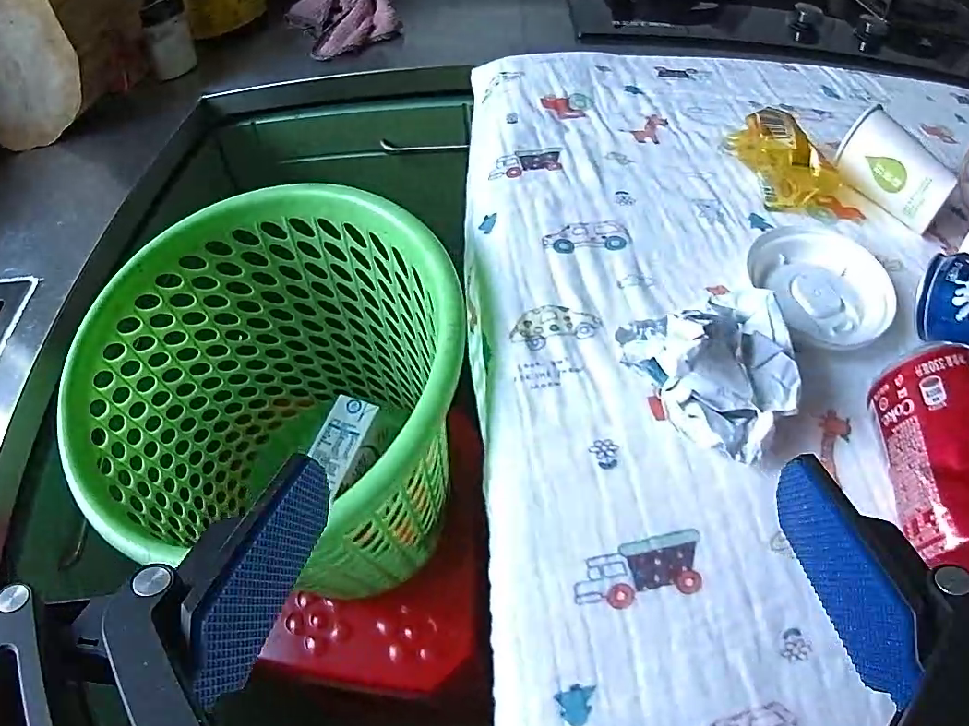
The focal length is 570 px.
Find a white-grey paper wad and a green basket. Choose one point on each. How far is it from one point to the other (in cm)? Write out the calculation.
White-grey paper wad: at (720, 364), depth ≈ 23.7 cm
Green basket: at (207, 364), depth ≈ 39.8 cm
Difference in the image plane ≈ 35.3 cm
Depth difference = 39.8 − 23.7 = 16.1 cm
Straight-line distance = √(difference in the image plane² + depth difference²) = √(35.3² + 16.1²) = 38.8 cm
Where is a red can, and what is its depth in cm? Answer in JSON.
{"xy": [951, 452], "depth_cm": 19.2}
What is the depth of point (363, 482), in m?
0.232
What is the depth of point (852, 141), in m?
0.351
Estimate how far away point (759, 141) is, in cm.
34.9
